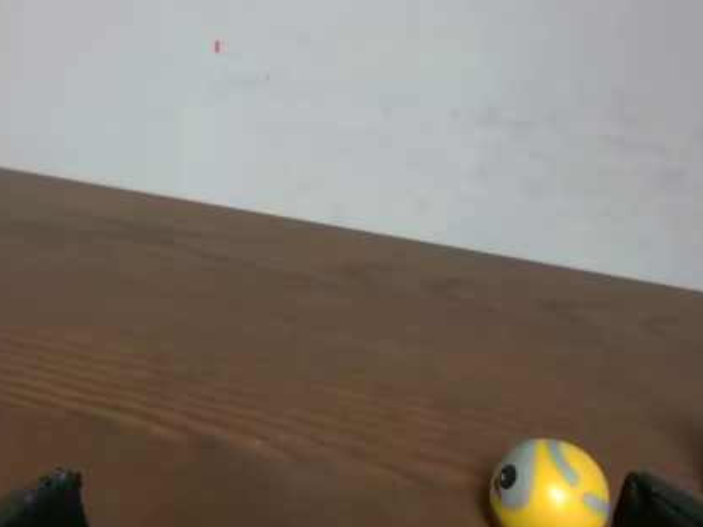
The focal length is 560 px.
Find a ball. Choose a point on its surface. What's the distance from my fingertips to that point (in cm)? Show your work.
Where the fingertips would meet: at (336, 503), depth ≈ 9.5 cm
Ball: at (548, 485), depth ≈ 26.4 cm
Forward = object depth - fingertip depth = 26.4 - 9.5 = 16.9 cm
Right of the fingertips ≈ 10.0 cm
Down from the fingertips ≈ 5.1 cm
Straight-line distance = sqrt(forward^2 + right^2 + down^2) = sqrt(16.9^2 + 10.0^2 + 5.1^2) = 20.3 cm
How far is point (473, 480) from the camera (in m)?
0.330
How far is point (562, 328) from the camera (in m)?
0.496
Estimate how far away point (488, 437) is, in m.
0.364
